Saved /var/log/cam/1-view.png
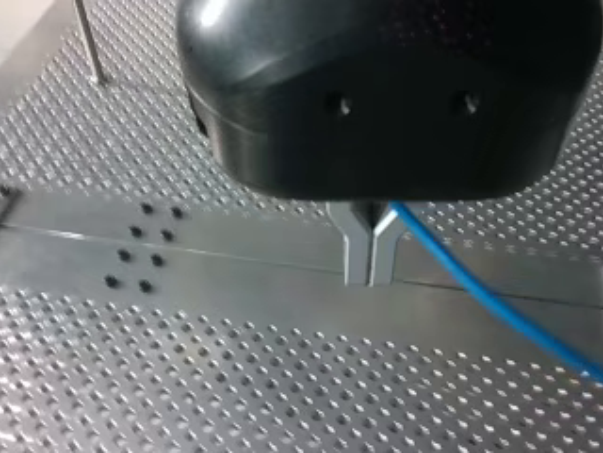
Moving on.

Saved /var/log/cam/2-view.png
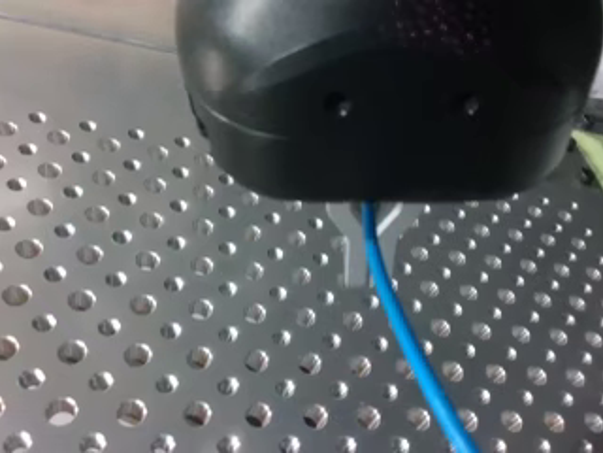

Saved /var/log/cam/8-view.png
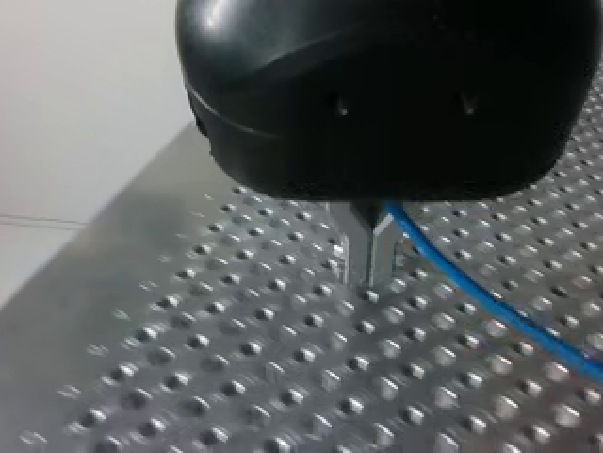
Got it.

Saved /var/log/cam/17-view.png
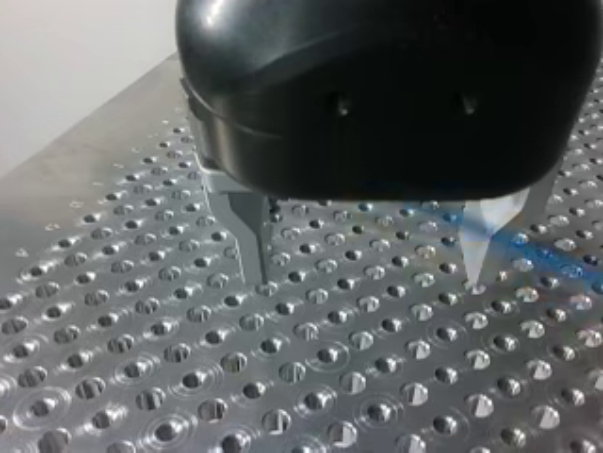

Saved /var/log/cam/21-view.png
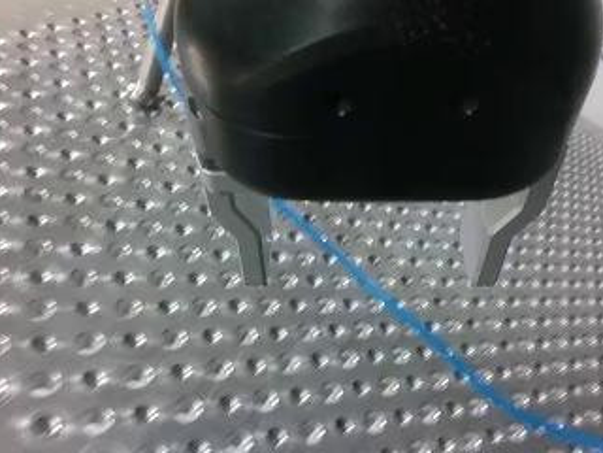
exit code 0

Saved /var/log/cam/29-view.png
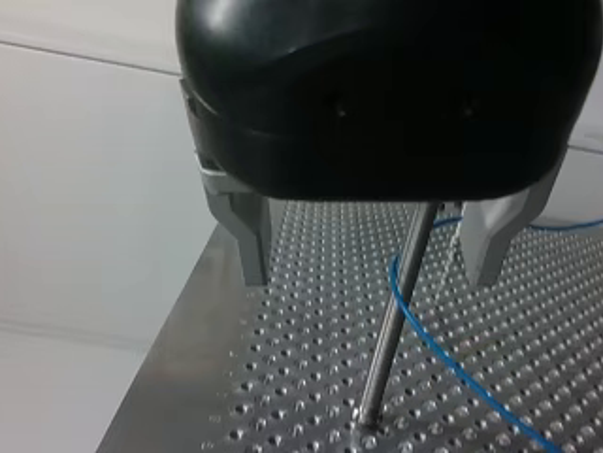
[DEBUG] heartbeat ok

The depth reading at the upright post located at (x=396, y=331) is 0.297 metres.
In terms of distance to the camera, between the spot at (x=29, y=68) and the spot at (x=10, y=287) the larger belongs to the spot at (x=10, y=287).
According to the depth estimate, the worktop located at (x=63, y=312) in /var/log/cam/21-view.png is 0.200 metres from the camera.
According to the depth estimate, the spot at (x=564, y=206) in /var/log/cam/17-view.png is 0.278 metres from the camera.
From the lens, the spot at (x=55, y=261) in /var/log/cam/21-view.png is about 0.214 metres away.
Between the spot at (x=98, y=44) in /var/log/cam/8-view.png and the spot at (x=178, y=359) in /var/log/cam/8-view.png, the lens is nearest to the spot at (x=178, y=359) in /var/log/cam/8-view.png.
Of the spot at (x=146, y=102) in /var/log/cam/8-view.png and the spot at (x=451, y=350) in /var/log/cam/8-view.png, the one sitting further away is the spot at (x=146, y=102) in /var/log/cam/8-view.png.
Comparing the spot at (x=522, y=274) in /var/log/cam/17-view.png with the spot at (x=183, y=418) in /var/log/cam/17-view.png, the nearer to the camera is the spot at (x=183, y=418) in /var/log/cam/17-view.png.
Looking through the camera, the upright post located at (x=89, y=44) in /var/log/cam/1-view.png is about 0.664 metres away.
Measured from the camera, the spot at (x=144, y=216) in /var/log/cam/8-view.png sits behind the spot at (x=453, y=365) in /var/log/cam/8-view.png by 0.089 metres.
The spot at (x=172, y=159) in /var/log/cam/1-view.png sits 0.621 metres from the camera.
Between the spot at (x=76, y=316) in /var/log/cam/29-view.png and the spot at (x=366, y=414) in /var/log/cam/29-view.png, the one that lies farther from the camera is the spot at (x=76, y=316) in /var/log/cam/29-view.png.
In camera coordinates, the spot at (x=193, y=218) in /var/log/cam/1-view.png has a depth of 0.566 metres.
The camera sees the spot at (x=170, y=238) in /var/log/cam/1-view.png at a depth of 0.547 metres.
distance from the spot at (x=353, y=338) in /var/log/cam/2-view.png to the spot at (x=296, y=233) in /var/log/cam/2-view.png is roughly 0.055 metres
